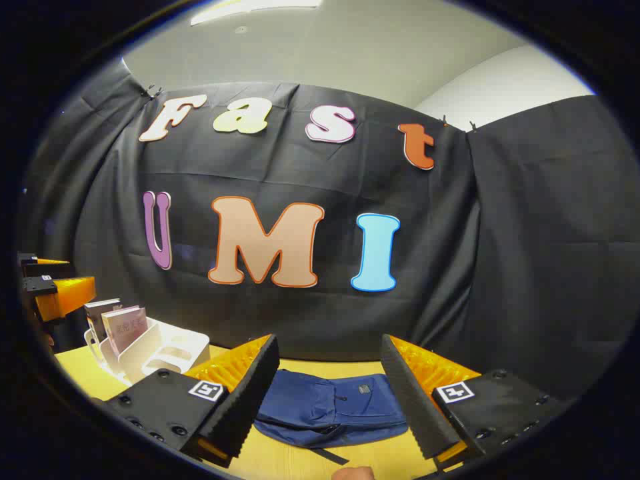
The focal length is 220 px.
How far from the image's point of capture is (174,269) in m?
0.642

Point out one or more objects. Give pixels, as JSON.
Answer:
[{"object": "bookshelf", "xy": [167, 350]}, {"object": "bench", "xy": [297, 459]}]

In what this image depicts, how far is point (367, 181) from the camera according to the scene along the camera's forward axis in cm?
76.0

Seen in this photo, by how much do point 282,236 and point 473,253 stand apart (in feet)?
2.606

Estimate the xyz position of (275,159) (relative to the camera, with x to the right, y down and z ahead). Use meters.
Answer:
(-0.166, -0.327, 0.706)

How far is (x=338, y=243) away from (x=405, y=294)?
334 millimetres

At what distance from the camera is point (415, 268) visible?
29.03 inches

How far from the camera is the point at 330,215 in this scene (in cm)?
71.4

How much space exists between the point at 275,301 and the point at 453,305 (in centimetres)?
71.9

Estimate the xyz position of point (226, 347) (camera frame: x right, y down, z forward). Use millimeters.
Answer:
(-389, 485, 698)

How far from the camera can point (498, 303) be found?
1.904 ft

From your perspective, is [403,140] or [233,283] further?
[403,140]

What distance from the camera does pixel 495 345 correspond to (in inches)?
20.25

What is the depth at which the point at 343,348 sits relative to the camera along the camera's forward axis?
71.0 centimetres

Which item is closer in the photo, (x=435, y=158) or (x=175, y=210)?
(x=175, y=210)

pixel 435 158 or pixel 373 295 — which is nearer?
pixel 373 295

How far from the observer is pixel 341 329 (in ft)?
2.297

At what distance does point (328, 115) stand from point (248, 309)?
3.030 ft
